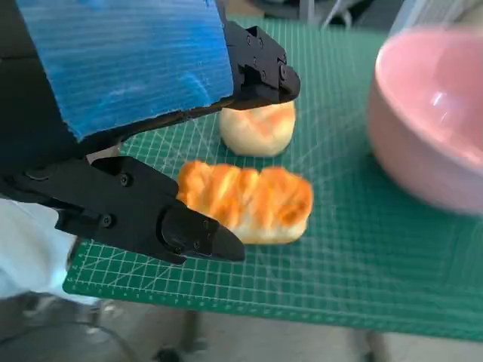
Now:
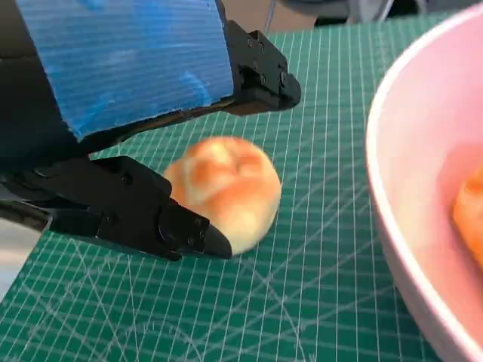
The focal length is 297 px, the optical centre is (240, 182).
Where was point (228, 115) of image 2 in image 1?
hidden
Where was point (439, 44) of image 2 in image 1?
[400, 48]
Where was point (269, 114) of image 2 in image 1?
hidden
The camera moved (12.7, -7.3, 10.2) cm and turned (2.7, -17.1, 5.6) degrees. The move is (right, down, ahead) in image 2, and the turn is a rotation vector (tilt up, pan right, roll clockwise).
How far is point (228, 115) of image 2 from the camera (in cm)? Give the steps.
Match in image 1: hidden, so can't triangulate
Depth by eye ≈ 26.9 cm
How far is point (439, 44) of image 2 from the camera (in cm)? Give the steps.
Match in image 1: (400, 48)
Lens distortion: small
Corrected for the turn = (400, 48) rotated by (-2.7, 17.1, -5.6) degrees = (516, 12)
Shift in x = 516 - 439 = 77 px
Pixels from centre = 516 - 240 = 276 px
Depth = (focal length · move right - pixels from centre · move ahead) / shift = (297 · 12.7 - 276 · 10.2) / 77 = (3771.9 - 2815.2) / 77 = 956.7 / 77 = 12.4 cm
